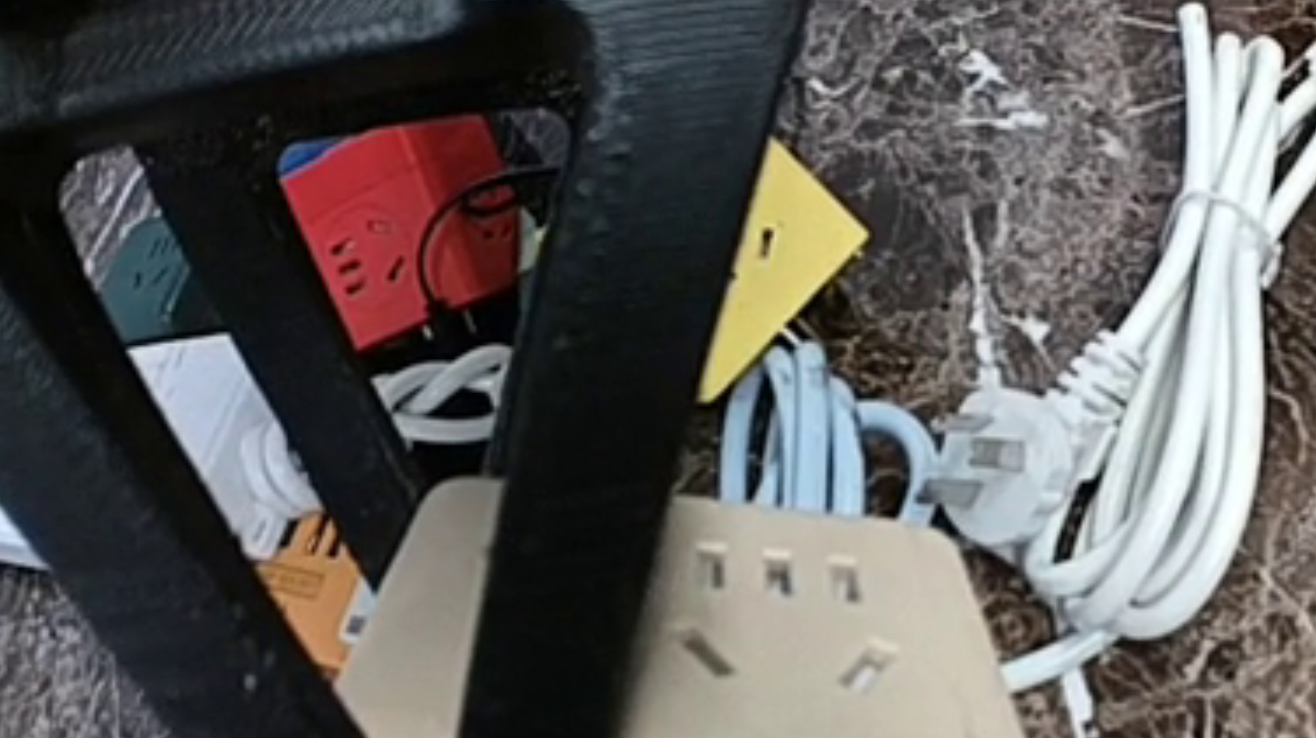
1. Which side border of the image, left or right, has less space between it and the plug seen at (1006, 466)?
Right.
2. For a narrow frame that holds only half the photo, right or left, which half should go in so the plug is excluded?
Left.
